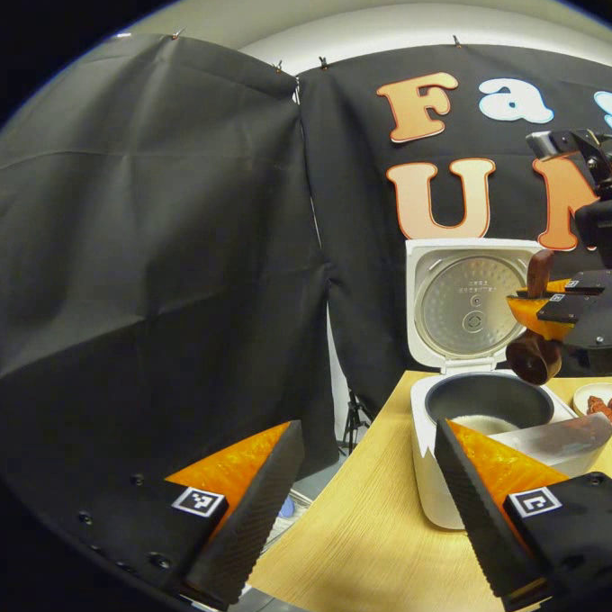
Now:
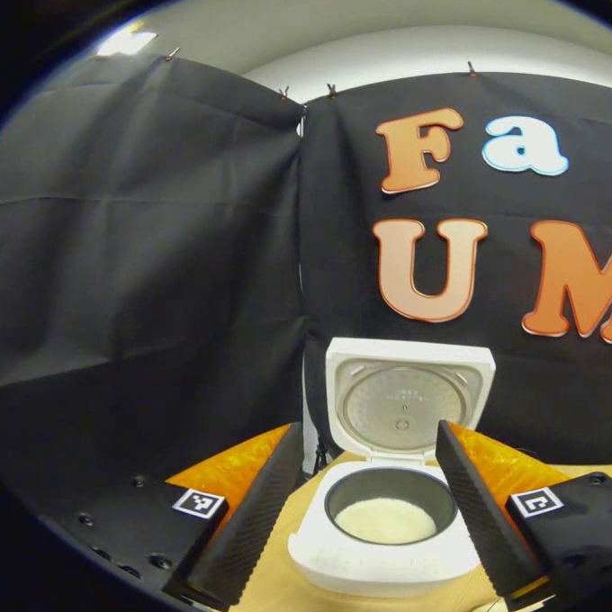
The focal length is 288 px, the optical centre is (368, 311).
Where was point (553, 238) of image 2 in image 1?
[552, 171]
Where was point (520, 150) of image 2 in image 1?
[511, 104]
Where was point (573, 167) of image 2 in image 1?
[558, 117]
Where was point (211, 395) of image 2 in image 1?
[249, 350]
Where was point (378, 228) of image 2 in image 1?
[392, 172]
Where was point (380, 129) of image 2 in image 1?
[381, 90]
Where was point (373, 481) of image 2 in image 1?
[457, 385]
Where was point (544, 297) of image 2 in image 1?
[553, 218]
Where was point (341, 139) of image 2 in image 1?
[340, 102]
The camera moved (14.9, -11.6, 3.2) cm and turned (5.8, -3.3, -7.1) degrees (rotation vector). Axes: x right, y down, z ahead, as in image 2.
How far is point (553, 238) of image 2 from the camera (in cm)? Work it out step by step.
Same point in image 1: (552, 171)
Lens distortion: too large to triangulate
Depth by eye ≈ 57.0 cm
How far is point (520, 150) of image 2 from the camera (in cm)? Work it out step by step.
Same point in image 1: (511, 104)
Lens distortion: too large to triangulate
Depth by eye ≈ 57.2 cm
